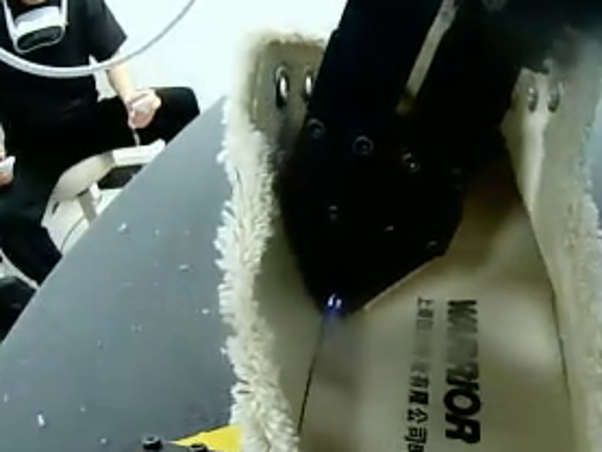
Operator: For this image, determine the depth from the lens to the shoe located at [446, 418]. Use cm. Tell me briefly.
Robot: I'd estimate 9.8 centimetres.
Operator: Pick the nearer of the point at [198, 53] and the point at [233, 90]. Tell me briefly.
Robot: The point at [233, 90] is closer.
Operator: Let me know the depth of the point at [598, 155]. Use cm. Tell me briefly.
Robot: It's roughly 22.7 centimetres from the lens.
